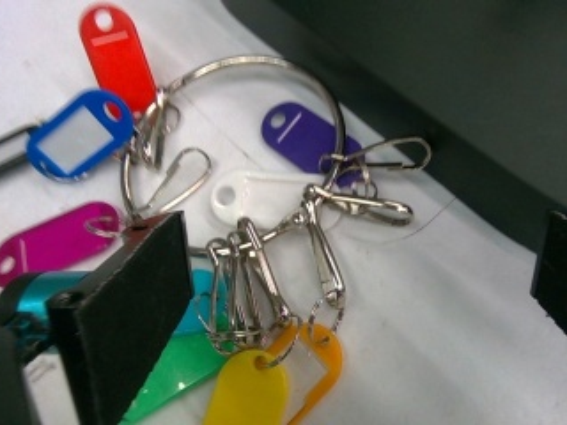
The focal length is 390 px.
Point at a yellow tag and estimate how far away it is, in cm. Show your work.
Pixel: (250, 392)
Opposite edges: (217, 387), (287, 387)
Apparent size = 287 - 217 = 70 px
Actual size ≈ 2.1 cm
Depth = focal length * actual size / apparent size = 390 * 2.1 / 70 = 11.7 cm
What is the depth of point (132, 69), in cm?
15.6
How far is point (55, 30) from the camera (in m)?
0.195
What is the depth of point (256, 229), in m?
0.141
